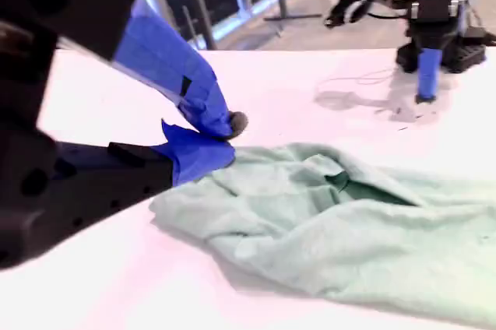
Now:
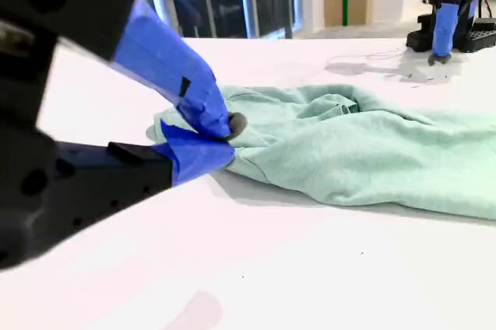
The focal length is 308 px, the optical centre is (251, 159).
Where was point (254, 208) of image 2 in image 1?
[255, 306]
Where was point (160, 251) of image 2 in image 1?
out of view
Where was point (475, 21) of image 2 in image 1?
[463, 35]
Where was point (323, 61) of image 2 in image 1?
[313, 86]
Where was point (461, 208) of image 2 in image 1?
[439, 309]
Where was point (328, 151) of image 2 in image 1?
[318, 251]
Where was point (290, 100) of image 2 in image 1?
[281, 158]
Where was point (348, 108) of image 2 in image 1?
[336, 178]
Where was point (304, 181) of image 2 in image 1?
[298, 281]
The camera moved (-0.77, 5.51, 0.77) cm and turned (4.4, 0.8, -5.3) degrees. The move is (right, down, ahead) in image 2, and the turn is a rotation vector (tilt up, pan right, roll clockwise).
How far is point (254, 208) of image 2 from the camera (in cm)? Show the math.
Match in image 1: (255, 306)
Lens distortion: small
Corrected for the turn = (255, 306) rotated by (-4.4, -0.8, 5.3) degrees = (235, 336)
Shift in y = 336 − 208 = 128 px
Pixels from centre = 336 − 159 = 177 px
Depth = (focal length × move down − pixels from centre × move ahead) / shift = (308 × 5.51 − 177 × 0.77) / 128 = (1697.08 − 136.29) / 128 = 1560.79 / 128 = 12.2 cm
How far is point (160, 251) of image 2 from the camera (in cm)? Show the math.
Match in image 1: out of view, so can't triangulate
Estimated depth ≈ 10.7 cm
